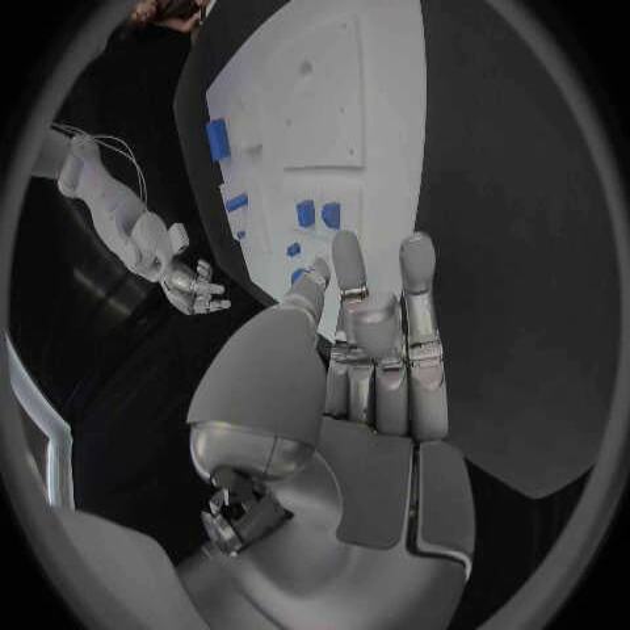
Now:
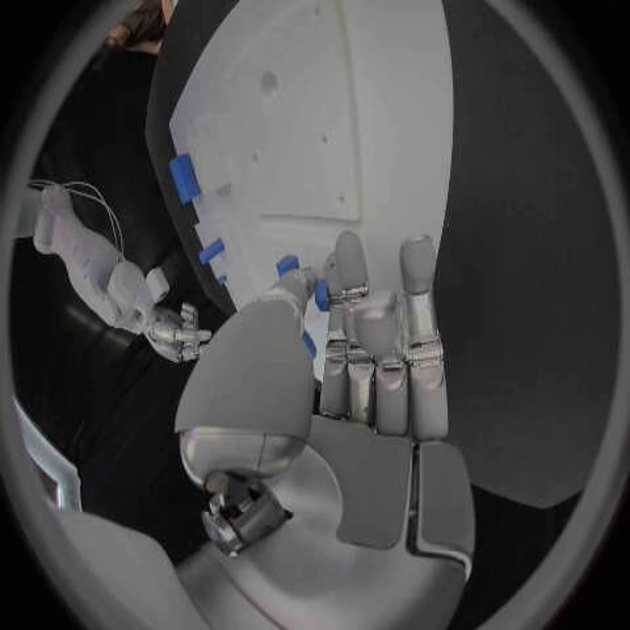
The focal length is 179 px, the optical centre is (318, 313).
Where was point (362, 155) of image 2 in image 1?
[368, 122]
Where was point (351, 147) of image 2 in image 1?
[360, 116]
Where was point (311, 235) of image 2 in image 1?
[327, 182]
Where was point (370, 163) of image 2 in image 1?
[373, 127]
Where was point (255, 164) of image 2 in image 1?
[286, 127]
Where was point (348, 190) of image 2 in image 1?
[356, 146]
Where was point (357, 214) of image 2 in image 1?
[362, 162]
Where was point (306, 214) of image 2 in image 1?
[324, 165]
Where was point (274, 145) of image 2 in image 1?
[304, 113]
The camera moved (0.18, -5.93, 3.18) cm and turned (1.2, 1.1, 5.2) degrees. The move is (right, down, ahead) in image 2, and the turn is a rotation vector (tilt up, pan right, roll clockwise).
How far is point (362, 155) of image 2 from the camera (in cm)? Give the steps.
Same point in image 1: (368, 122)
Lens distortion: too large to triangulate
Estimated depth ≈ 9.5 cm
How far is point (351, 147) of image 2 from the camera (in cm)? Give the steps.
Same point in image 1: (360, 116)
Lens distortion: too large to triangulate
Estimated depth ≈ 9.3 cm
